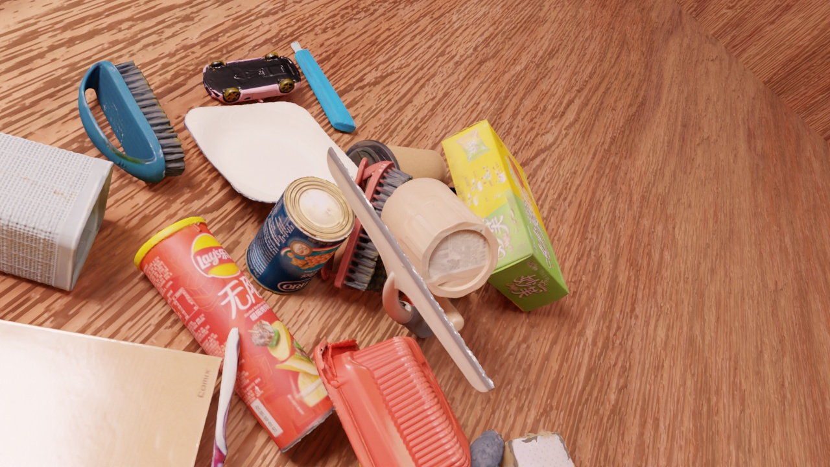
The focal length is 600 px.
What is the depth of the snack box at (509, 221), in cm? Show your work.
Opposite edges: (469, 127), (537, 308)
True size across the view ≈ 25.3 cm
Size in the image = sqrt((537 - 469)^2 + (308 - 127)^2) = 193 px
Depth = focal length * true size / size in the image = 600 * 25.3 / 193 = 78.7 cm
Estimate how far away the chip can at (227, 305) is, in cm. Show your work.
Opposite edges: (161, 229), (316, 427)
True size across the view ≈ 22.3 cm
Size in the image = sqrt((316 - 161)^2 + (427 - 229)^2) = 251 px
Depth = focal length * true size / size in the image = 600 * 22.3 / 251 = 53.3 cm
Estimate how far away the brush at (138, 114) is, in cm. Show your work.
Opposite edges: (93, 64), (158, 182)
True size across the view ≈ 13.4 cm
Size in the image = sqrt((158 - 93)^2 + (182 - 64)^2) = 135 px
Depth = focal length * true size / size in the image = 600 * 13.4 / 135 = 59.6 cm
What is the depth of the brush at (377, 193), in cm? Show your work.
Opposite edges: (392, 161), (348, 287)
True size across the view ≈ 14.4 cm
Size in the image = sqrt((392 - 348)^2 + (287 - 161)^2) = 133 px
Depth = focal length * true size / size in the image = 600 * 14.4 / 133 = 65.0 cm
